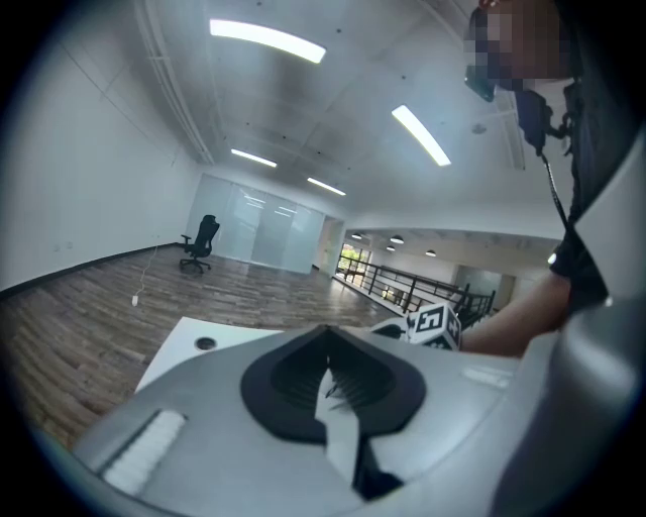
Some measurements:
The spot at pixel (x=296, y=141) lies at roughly 3.298m from the camera.
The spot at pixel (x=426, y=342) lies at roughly 0.188m from the camera.
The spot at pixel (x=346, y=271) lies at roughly 5.004m from the camera.
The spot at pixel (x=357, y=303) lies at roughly 3.424m from the camera.
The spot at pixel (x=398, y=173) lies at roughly 3.395m from the camera.
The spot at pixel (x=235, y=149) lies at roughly 2.798m from the camera.
